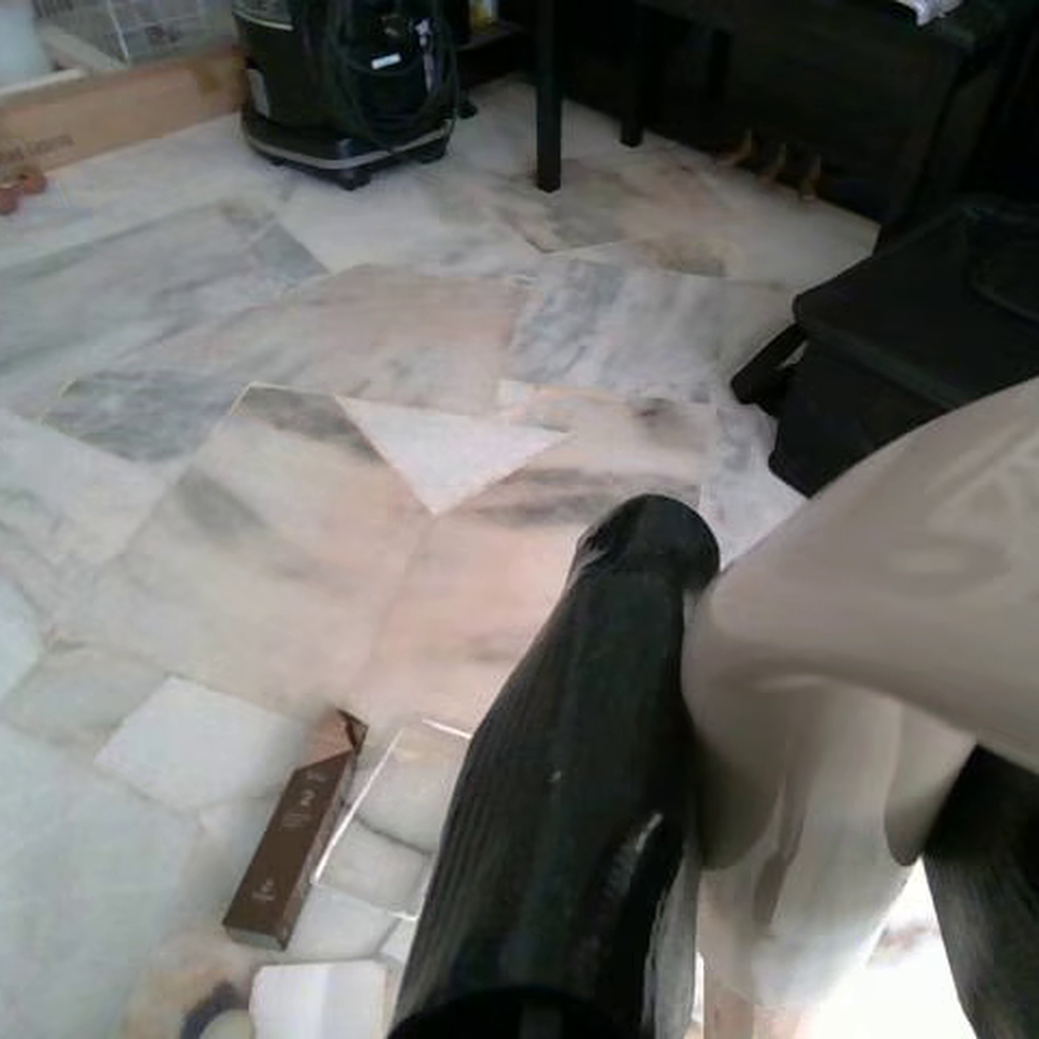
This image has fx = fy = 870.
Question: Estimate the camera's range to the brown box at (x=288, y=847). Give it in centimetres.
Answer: 73.0 centimetres

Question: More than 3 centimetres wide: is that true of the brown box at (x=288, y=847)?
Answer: yes

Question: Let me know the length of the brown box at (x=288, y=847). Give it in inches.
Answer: 8.0 inches

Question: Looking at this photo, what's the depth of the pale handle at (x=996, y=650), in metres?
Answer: 0.081 metres

